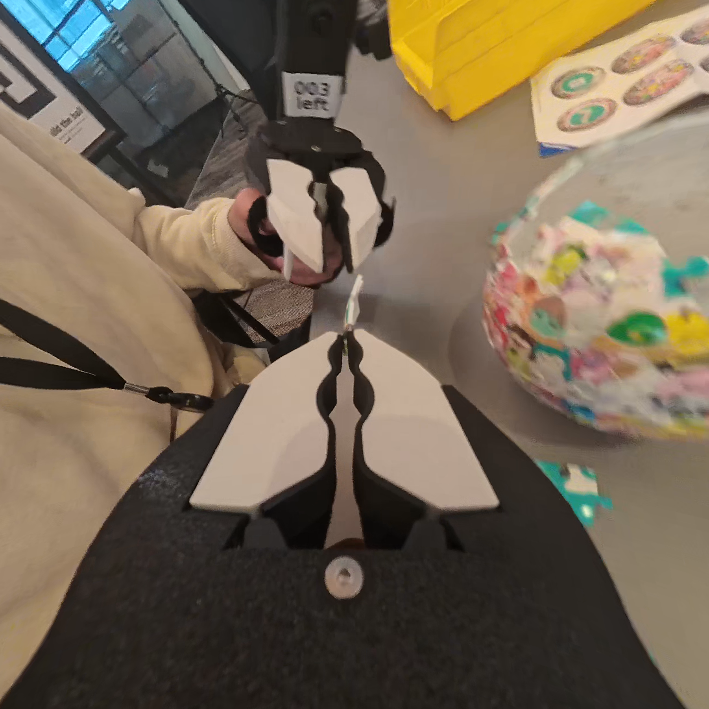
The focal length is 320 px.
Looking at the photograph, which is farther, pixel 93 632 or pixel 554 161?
pixel 554 161

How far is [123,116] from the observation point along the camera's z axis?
326.2cm

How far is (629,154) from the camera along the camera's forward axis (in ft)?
0.377

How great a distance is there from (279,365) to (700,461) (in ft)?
0.688

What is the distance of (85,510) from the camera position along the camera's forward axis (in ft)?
0.680

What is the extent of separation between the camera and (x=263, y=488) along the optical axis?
6.5 cm

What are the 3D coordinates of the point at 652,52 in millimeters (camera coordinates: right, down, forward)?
(277, -280, 305)

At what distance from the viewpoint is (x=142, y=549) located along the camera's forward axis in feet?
0.179

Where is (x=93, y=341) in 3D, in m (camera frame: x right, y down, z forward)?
(-0.219, -0.010, 0.261)

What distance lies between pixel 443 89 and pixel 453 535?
0.459 m

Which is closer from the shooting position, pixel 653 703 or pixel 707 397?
pixel 653 703

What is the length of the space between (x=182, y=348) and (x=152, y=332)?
0.030 meters

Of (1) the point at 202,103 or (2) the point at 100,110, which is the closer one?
(2) the point at 100,110

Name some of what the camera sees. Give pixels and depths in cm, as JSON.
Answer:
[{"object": "yellow bin", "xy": [502, 41], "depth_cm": 33.9}, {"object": "picture sheet", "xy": [624, 74], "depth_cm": 31.0}]

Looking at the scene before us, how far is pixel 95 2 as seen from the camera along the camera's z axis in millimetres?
3114

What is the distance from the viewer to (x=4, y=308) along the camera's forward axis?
205 millimetres

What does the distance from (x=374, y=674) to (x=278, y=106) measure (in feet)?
0.986

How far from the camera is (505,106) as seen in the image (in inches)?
14.62
